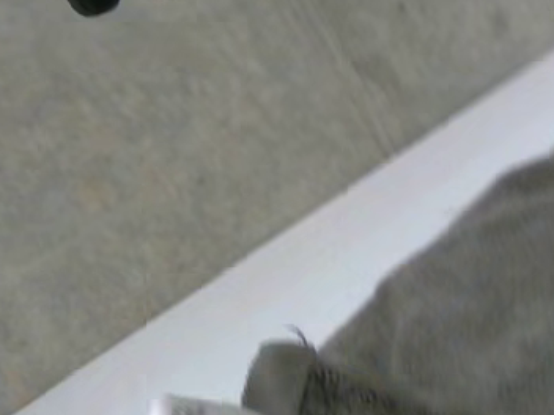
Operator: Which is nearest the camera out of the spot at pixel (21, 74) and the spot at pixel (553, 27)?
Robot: I'd say the spot at pixel (21, 74).
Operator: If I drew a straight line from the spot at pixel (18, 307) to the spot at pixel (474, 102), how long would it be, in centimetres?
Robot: Somewhere around 56.6 cm.
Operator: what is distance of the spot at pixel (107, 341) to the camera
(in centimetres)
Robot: It's roughly 70.0 cm from the lens.
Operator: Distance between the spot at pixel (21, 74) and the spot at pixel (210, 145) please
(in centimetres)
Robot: approx 20.0 cm
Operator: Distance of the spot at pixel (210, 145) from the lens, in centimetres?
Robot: Estimated at 69.1 cm.
